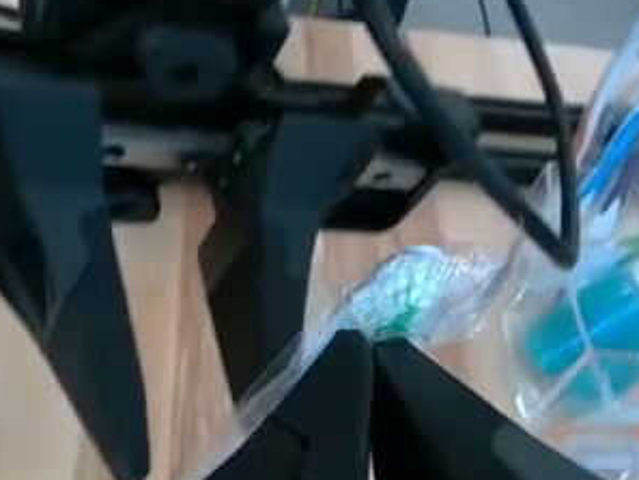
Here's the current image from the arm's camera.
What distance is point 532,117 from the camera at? roughly 53.0 centimetres
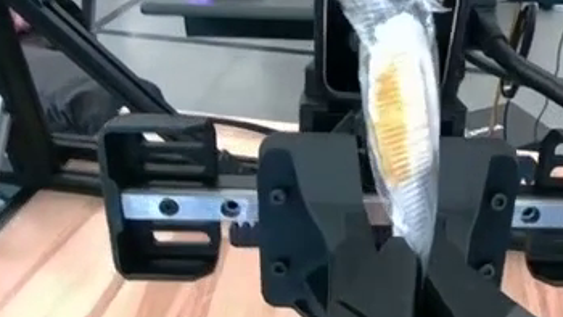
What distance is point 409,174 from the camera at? roughly 11.1 centimetres
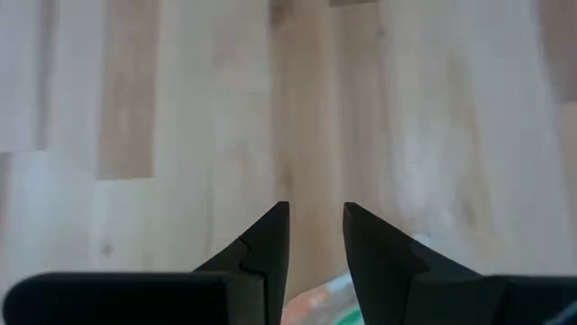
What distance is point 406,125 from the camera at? roughly 18.9 centimetres
